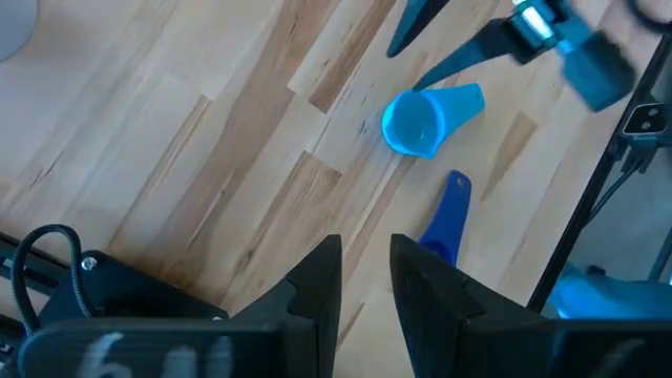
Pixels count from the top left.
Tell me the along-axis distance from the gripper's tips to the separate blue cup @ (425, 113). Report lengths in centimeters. Something like 22.5 cm.
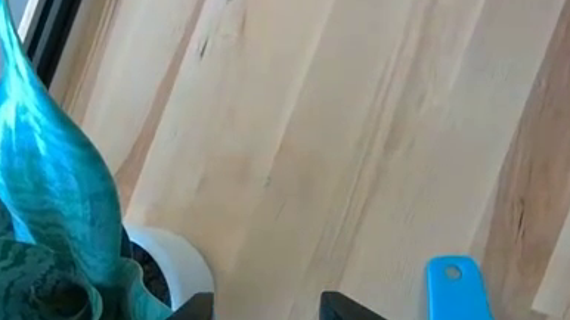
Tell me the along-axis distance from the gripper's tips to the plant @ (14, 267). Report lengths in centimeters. Something like 8.4 cm.
